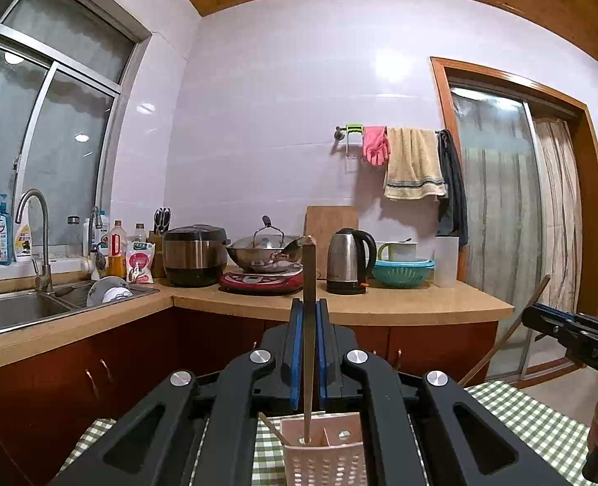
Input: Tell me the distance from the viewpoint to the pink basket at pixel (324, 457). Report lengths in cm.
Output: 23.3
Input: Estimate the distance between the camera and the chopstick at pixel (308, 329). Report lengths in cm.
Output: 11.5
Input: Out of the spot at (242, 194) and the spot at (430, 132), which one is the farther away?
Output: spot at (242, 194)
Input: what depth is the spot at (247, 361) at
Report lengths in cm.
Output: 7.3
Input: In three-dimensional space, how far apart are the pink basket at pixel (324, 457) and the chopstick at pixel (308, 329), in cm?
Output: 25.7
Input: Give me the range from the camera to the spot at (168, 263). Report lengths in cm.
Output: 92.8
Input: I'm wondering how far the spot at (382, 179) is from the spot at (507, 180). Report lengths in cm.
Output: 98.0
